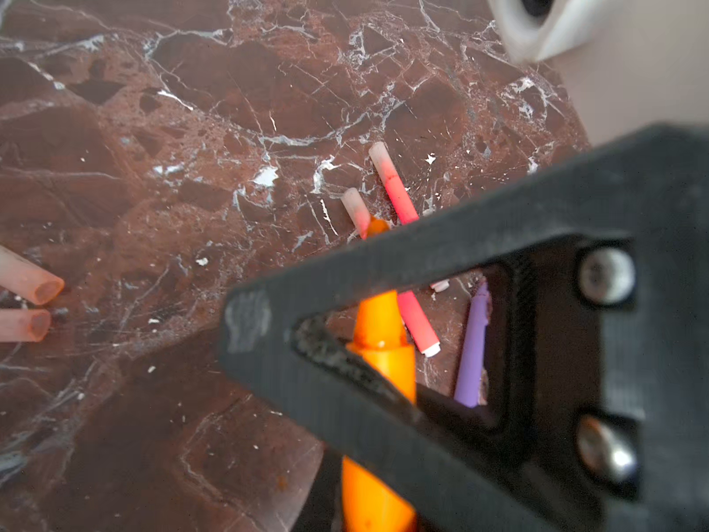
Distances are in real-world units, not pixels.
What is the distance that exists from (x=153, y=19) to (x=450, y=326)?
0.350 metres

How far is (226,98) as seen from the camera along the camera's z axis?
10.26 inches

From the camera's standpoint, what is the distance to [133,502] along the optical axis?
15.7 centimetres

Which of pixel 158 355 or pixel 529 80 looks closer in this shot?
pixel 158 355

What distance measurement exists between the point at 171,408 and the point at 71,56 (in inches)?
9.96

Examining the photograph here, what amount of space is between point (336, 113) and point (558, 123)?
30.8cm

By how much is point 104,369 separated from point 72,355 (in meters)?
0.017

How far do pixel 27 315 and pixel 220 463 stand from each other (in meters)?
0.121

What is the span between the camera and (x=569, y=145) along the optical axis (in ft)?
1.198

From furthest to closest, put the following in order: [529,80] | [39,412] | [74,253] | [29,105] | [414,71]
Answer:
1. [529,80]
2. [414,71]
3. [29,105]
4. [74,253]
5. [39,412]

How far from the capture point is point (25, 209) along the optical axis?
19.5 centimetres

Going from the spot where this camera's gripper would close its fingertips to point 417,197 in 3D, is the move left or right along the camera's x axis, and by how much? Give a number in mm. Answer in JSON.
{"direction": "right", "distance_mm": 52}

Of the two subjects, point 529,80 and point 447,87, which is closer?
point 447,87

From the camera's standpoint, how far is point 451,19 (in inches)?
15.89

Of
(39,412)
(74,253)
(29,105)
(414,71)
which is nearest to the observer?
(39,412)

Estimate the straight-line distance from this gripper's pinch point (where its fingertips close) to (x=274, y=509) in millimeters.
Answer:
114

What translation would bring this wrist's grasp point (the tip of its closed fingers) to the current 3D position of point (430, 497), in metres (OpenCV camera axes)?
(0.004, -0.016, -0.048)

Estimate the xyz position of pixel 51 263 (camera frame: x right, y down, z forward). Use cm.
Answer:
(-17.2, -0.1, 18.8)

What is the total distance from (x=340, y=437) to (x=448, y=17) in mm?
515

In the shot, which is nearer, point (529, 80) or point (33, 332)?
point (33, 332)

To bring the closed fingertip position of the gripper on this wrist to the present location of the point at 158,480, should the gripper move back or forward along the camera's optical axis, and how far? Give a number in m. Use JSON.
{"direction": "forward", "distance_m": 0.068}

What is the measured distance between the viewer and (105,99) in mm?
235

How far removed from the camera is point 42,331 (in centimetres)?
17.3

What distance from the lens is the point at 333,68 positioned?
306 mm

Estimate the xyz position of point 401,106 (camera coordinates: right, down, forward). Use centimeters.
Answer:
(5.1, -15.7, 31.1)

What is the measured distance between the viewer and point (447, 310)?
235 mm

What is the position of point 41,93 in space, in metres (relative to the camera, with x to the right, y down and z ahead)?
(-0.213, -0.111, 0.225)
